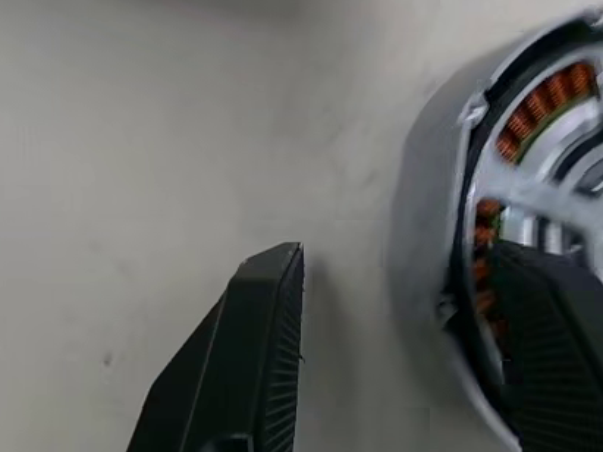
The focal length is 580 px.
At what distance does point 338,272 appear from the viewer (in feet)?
0.39

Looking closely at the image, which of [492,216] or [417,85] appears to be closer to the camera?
[492,216]

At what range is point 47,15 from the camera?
4.04 inches

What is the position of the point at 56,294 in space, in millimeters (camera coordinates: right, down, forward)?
(-44, 12, 106)

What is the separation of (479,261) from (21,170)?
82mm

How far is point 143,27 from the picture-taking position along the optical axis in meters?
0.11

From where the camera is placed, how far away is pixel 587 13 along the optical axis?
0.10 m

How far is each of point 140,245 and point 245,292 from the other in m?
0.04

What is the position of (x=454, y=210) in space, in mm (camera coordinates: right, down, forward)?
(26, -3, 97)

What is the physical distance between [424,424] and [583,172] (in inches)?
2.39

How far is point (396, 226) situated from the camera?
0.12 meters

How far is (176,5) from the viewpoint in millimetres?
109

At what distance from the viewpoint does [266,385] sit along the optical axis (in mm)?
65

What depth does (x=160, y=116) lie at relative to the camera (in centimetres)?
10.9

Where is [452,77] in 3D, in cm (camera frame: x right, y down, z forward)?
(3.4, -3.3, 12.7)

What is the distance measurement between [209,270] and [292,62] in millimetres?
45

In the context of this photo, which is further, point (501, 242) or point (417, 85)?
point (417, 85)

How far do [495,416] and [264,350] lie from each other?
51mm

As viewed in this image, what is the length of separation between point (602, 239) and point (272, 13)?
0.254 ft

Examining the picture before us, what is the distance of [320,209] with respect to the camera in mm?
119
